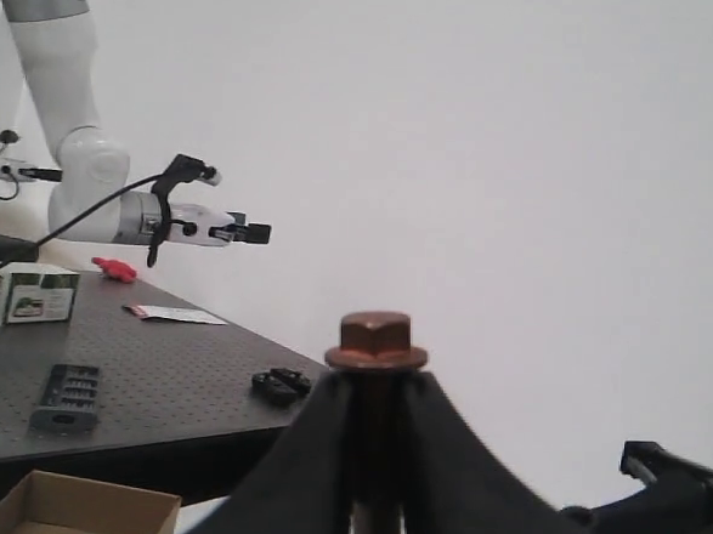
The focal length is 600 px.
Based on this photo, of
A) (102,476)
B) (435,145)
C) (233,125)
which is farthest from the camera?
(233,125)

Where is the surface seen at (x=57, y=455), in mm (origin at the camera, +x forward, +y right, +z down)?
(618, -299, 189)

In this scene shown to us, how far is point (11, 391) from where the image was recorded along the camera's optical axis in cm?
74.9

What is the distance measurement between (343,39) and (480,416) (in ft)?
2.424

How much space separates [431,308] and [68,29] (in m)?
0.644

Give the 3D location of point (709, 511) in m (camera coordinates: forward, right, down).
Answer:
(0.281, 0.164, 0.114)

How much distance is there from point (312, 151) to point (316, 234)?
0.554 feet

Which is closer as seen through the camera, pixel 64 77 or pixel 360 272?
pixel 64 77

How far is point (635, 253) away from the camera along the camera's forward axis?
786mm

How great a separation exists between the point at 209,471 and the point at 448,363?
0.406 meters

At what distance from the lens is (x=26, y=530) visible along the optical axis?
0.564 meters

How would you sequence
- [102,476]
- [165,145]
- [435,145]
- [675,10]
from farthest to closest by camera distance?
[165,145] → [435,145] → [675,10] → [102,476]

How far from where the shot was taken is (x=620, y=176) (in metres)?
0.807

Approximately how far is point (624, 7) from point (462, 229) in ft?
1.266

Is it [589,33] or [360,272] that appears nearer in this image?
[589,33]

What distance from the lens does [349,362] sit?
10.9cm

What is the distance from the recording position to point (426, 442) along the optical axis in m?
0.088

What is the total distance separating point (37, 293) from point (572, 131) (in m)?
0.916

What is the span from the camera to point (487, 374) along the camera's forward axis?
91.9 cm

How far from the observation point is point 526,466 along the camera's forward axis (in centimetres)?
86.3

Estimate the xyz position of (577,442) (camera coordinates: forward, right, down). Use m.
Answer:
(0.817, 0.299, 0.237)

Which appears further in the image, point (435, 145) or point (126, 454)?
point (435, 145)

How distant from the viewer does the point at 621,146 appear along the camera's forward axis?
0.808m
